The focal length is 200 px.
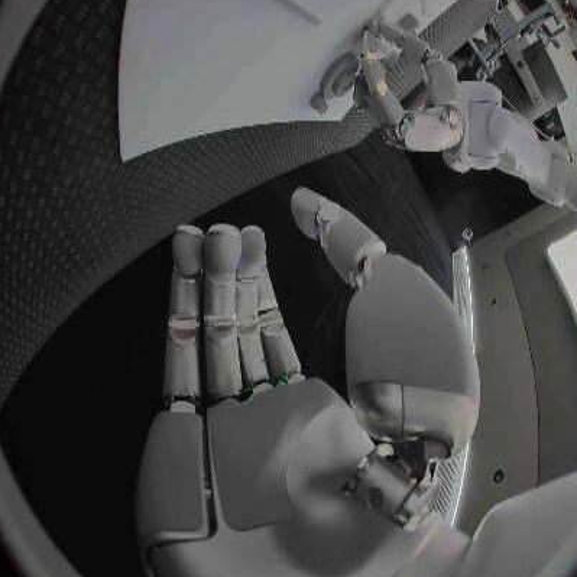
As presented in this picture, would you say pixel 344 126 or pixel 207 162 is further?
pixel 344 126

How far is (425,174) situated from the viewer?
6.151 ft

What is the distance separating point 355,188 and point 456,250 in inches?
85.74

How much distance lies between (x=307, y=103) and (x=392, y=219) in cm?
148.5

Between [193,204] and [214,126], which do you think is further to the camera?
[193,204]

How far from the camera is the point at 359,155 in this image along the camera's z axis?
134.3 centimetres

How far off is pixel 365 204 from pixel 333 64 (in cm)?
122.9

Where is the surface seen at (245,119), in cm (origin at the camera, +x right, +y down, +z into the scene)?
(-4.8, -13.9, 16.8)

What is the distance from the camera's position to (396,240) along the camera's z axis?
4.516ft

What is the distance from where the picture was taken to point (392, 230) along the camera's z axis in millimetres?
1379

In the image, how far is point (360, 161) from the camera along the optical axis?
1.341 m

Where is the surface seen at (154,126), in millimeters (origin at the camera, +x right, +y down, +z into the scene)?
(-101, -91, 102)

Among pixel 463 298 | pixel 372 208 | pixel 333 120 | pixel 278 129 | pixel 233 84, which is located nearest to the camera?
pixel 233 84

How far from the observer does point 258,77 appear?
12.8 cm

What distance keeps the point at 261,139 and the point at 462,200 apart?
2.796 meters

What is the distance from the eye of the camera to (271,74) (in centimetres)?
13.3

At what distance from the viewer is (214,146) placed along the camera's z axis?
0.178m

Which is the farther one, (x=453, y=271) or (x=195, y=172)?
(x=453, y=271)

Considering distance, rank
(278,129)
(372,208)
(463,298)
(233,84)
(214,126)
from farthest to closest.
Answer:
(463,298) > (372,208) > (278,129) > (214,126) > (233,84)

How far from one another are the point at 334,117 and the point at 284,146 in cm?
12.0

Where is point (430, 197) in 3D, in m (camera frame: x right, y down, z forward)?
(1.860, -0.941, 2.000)

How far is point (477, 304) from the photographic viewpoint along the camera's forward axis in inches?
63.03

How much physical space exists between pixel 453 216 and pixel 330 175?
2102 millimetres
